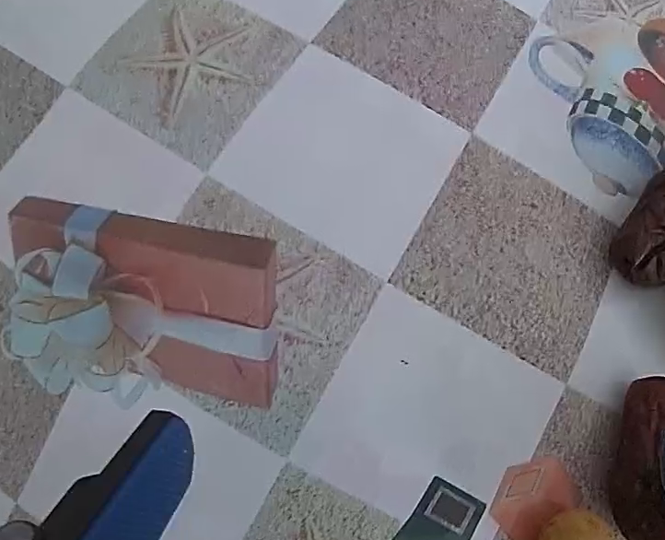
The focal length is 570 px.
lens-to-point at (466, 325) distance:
0.171 meters
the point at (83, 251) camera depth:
0.169 meters
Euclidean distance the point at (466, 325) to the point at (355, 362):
0.036 meters
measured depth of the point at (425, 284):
0.173 meters
